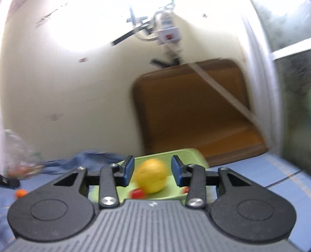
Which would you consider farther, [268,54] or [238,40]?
[238,40]

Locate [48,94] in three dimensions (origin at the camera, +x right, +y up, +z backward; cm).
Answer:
(-46.4, 13.8, -49.9)

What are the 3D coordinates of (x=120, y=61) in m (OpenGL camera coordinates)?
(-0.119, 0.217, -0.451)

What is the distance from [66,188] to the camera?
57mm

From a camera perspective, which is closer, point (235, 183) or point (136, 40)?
point (235, 183)

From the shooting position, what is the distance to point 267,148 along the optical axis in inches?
11.55

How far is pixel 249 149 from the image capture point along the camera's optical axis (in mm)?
317

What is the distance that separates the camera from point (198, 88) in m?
0.416

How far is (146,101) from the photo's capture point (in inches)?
17.25

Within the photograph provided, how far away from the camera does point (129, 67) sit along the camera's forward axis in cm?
45.0

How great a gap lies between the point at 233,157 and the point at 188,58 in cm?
32.4

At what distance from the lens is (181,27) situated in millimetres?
412

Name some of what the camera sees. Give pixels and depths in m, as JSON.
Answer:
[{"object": "tray", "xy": [186, 155], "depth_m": 0.309}, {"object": "yellow fruit", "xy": [152, 176], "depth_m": 0.238}, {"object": "tomato", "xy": [137, 193], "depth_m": 0.225}]

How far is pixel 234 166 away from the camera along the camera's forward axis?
27.8 centimetres

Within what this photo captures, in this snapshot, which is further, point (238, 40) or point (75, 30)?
point (75, 30)

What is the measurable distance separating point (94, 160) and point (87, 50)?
0.412m

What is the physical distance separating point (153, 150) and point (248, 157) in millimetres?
289

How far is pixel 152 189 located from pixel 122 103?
31.8cm
